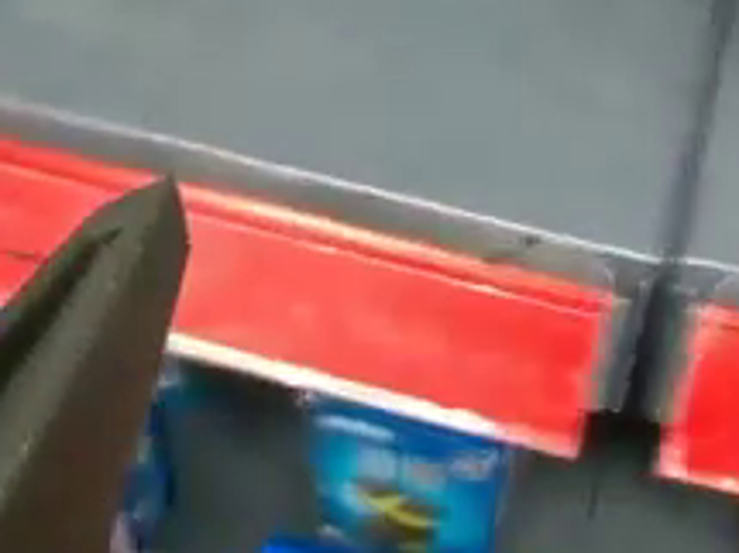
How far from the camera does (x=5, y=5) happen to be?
0.299 m

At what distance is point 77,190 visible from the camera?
26.5 centimetres

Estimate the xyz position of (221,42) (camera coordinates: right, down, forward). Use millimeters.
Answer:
(-35, -59, 289)

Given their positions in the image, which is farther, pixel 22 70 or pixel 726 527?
pixel 726 527

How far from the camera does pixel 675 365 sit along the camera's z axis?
24.2 centimetres

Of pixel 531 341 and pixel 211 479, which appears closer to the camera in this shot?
pixel 531 341

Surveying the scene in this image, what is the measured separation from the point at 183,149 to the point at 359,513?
0.339 meters

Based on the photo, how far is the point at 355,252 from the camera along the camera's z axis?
25.0cm

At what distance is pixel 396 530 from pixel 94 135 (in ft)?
1.135

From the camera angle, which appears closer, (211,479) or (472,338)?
(472,338)

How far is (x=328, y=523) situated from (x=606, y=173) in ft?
1.211

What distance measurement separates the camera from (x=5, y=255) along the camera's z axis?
0.913 feet

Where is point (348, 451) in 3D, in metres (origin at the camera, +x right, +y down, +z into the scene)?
(-0.007, 0.083, 0.542)

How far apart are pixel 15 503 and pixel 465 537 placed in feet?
1.573

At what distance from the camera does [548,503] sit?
613 mm

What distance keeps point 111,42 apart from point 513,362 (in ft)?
0.423

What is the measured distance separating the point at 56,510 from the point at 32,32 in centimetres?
22.0

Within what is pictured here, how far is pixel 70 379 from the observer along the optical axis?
0.098 meters

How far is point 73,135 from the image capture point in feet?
0.884

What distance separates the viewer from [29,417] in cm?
9.3

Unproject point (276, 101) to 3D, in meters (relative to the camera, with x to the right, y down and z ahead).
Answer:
(-0.021, -0.042, 0.274)
